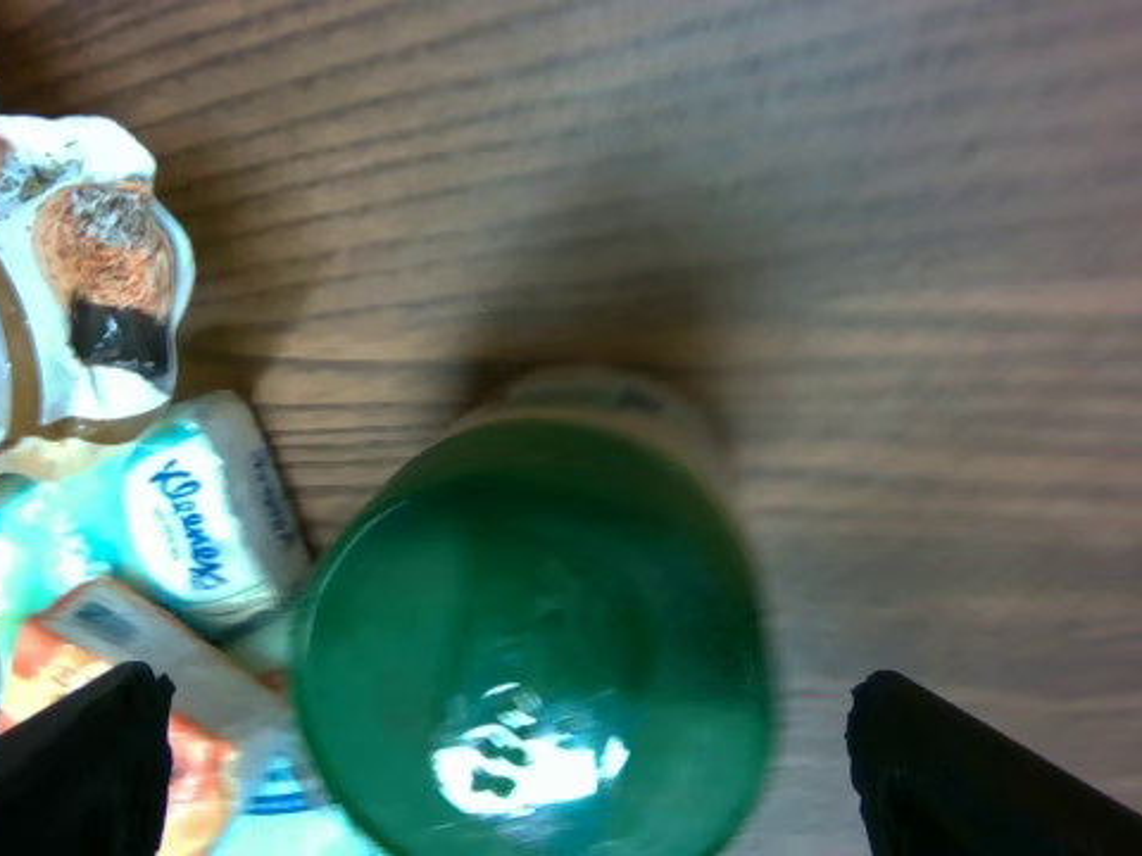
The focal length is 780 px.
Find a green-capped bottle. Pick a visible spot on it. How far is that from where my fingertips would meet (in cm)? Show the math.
Where the fingertips would meet: pixel (527, 708), depth: about 9.5 cm
Green-capped bottle: pixel (534, 631), depth: about 9.6 cm
Forward = object depth - fingertip depth = 9.6 - 9.5 = 0.1 cm
Right of the fingertips: about 0.1 cm
Down from the fingertips: about -0.9 cm
Straight-line distance = sqrt(forward^2 + right^2 + down^2) = sqrt(0.1^2 + 0.1^2 + (-0.9)^2) = 0.9 cm
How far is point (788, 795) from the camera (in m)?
0.188
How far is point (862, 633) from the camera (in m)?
0.176
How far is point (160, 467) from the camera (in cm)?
16.7
